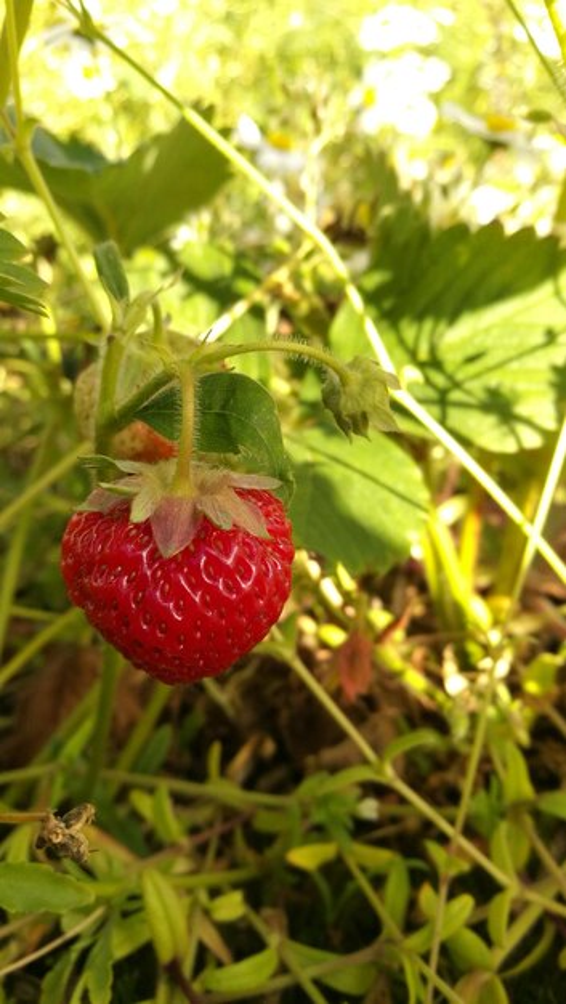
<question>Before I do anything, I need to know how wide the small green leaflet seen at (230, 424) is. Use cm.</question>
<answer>Approximately 1.2 centimeters.</answer>
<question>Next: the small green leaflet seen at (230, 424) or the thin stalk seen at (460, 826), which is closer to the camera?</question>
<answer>The small green leaflet.</answer>
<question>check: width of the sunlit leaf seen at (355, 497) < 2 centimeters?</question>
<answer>No.</answer>
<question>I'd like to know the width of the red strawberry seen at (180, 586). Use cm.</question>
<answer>Approximately 3.0 centimeters.</answer>
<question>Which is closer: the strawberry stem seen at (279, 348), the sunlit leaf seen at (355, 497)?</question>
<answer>The strawberry stem.</answer>
